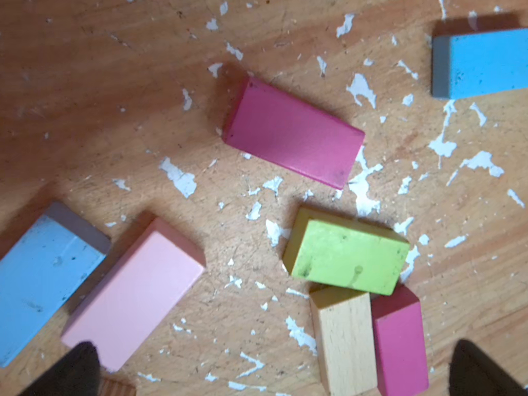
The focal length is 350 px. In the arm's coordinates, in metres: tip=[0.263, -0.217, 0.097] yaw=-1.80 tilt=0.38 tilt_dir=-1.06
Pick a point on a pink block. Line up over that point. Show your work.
Pink block: pixel (132, 292)
Spot straight below the gripper: (227, 239)
Error right in the image ≈ -0.044 m
Error up in the image ≈ -0.012 m
Image right, in the arm's axes = (cos(yaw), sin(yaw)) = (cos(-1.80), sin(-1.80)) = (-0.227, -0.974)
Image up, in the arm's axes = (-sin(yaw), cos(yaw)) = (0.974, -0.227)
Move = error right × image right + error up × image up = -0.044 × (-0.227, -0.974) + (-0.012) × (0.974, -0.227) = (-0.002, 0.046) m
New position = tip + move = (0.263, -0.217) + (-0.002, 0.046) = (0.261, -0.171) m
Length of the move = √((-0.002)² + 0.046²) = 0.046 m
Lined up to begin with (within 0.02 m)? 0.046 ≥ 0.02, so no
